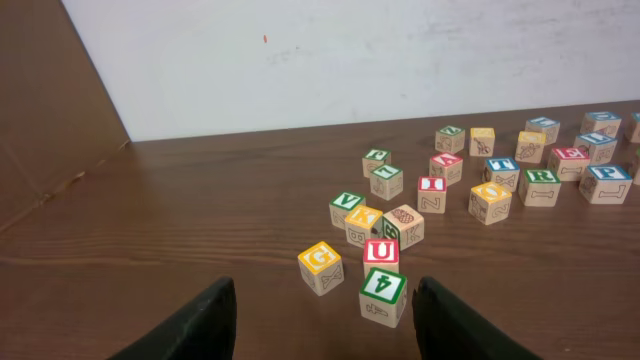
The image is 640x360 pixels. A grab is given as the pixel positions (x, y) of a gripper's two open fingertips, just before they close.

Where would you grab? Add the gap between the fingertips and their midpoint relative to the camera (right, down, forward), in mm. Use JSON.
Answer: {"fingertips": [[408, 200], [455, 202]], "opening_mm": 51, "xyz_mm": [125, 24, 373]}

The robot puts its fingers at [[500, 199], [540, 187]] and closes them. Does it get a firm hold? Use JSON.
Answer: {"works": false, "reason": "misses"}

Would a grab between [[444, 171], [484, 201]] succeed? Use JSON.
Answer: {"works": false, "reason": "finger_hits_object"}

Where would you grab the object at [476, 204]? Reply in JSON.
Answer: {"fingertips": [[460, 201], [520, 219]]}

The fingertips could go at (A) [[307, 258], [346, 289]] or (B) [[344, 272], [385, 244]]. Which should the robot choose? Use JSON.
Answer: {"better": "A", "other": "finger_hits_object"}

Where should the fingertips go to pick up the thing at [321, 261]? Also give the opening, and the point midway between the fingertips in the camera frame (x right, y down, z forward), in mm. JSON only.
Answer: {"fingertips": [[298, 291], [344, 260]], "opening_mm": 53, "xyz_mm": [0, 89, 304]}

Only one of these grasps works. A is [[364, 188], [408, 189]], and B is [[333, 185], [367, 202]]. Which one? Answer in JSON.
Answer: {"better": "A", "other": "misses"}

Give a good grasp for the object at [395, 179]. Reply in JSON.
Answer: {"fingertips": [[368, 179], [405, 197]]}

